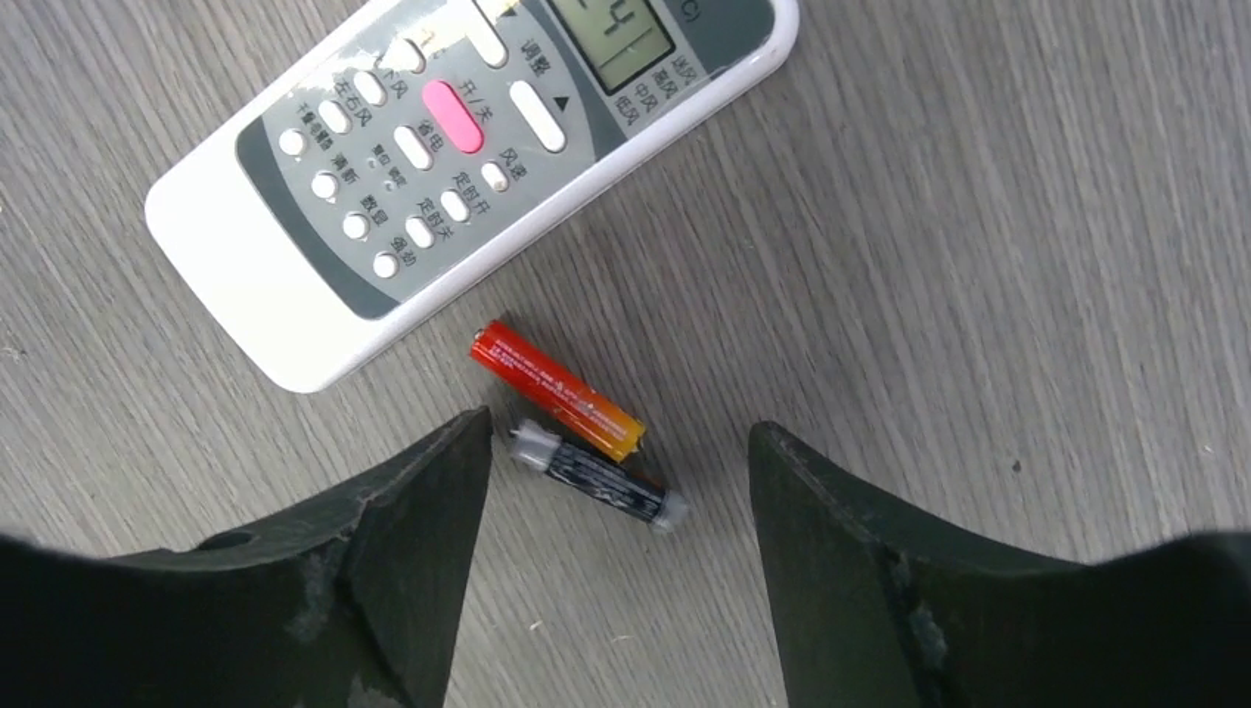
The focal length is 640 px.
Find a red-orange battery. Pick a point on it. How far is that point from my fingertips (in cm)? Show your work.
Where the fingertips would meet: pixel (615, 428), depth ≈ 14.9 cm
Red-orange battery: pixel (545, 382), depth ≈ 14.2 cm
Forward = object depth - fingertip depth = 14.2 - 14.9 = -0.7 cm
Right of the fingertips ≈ -1.6 cm
Down from the fingertips ≈ -1.1 cm
Total distance = √(forward² + right² + down²) = √((-0.7)² + (-1.6)² + (-1.1)²) = 2.1 cm
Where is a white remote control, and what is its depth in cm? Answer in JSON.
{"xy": [466, 111], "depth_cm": 12.1}
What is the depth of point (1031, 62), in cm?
13.1
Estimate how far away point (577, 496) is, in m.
0.158
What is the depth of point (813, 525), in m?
0.098
